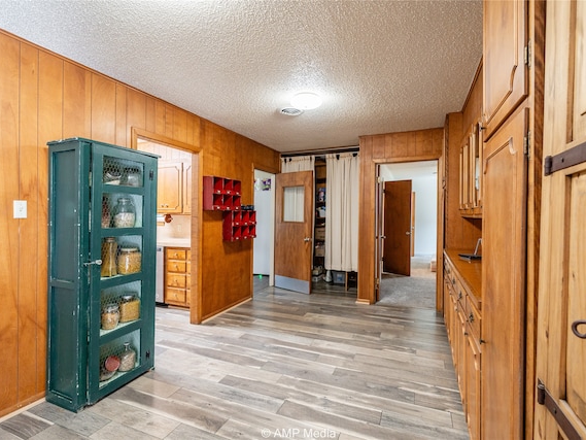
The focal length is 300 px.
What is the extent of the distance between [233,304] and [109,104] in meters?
2.81

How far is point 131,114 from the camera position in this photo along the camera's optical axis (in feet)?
9.08

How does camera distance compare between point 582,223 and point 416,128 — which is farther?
point 416,128

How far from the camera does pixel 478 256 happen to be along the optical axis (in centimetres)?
283

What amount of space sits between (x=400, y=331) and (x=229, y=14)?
10.8 ft

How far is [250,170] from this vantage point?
15.3ft

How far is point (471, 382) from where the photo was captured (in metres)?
1.61

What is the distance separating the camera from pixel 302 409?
2.04 m

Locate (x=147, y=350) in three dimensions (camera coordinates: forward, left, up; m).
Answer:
(2.50, 1.18, -1.07)

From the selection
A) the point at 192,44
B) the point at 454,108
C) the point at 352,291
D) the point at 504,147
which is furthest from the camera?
the point at 352,291

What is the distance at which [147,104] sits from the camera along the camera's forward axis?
2934mm

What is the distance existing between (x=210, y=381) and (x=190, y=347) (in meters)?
0.70

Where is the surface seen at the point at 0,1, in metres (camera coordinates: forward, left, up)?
(1.68, 1.58, 1.18)

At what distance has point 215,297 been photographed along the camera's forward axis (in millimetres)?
3906

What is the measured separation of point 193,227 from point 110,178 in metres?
1.48

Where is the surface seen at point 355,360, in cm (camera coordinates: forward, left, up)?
(271, -56, -126)

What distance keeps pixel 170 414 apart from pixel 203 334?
1.32 meters

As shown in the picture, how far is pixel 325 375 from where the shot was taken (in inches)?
96.8

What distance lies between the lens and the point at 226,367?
2.60m

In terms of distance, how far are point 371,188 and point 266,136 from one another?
1.70 meters

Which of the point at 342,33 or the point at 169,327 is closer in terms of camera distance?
the point at 342,33

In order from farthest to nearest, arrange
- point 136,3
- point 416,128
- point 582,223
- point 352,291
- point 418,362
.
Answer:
point 352,291
point 416,128
point 418,362
point 136,3
point 582,223

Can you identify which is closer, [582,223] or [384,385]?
[582,223]
